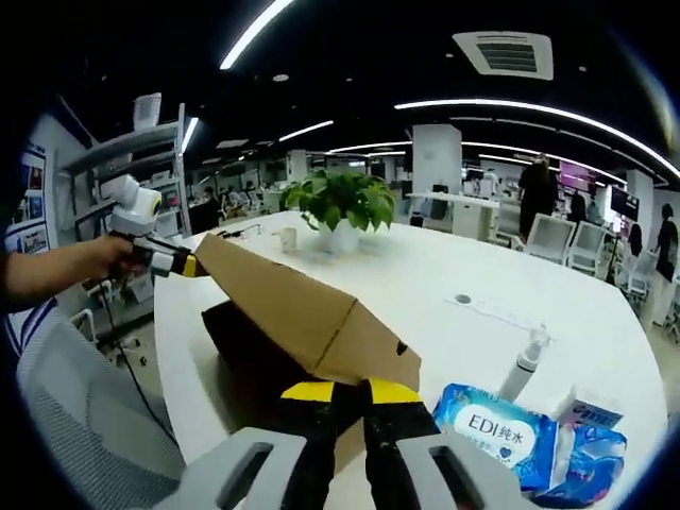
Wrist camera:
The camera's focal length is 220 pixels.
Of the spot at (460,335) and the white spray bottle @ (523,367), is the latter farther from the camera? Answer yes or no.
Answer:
No
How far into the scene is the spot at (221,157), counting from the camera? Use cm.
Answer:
From the lens, the spot at (221,157) is about 503.1 cm away.
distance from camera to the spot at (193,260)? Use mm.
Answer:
Relative to the camera, the spot at (193,260) sits at a depth of 242 mm.
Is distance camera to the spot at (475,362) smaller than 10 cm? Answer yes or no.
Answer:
No
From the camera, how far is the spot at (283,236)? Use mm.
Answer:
From where the picture was taken, the spot at (283,236) is about 800 mm away.
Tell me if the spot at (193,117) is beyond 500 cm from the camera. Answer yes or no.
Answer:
No
